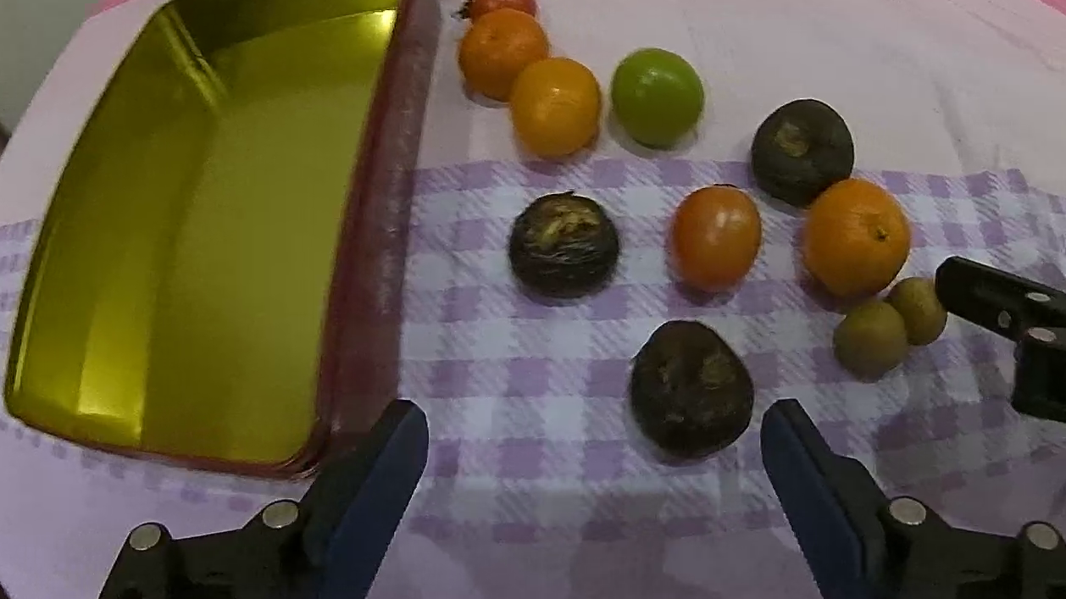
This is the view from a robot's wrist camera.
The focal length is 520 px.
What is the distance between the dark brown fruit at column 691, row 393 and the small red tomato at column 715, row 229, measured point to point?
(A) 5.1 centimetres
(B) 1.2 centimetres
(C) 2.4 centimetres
A
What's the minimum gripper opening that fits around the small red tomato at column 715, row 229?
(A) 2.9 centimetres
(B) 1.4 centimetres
A
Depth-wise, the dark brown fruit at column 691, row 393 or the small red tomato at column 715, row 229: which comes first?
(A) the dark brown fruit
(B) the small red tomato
A
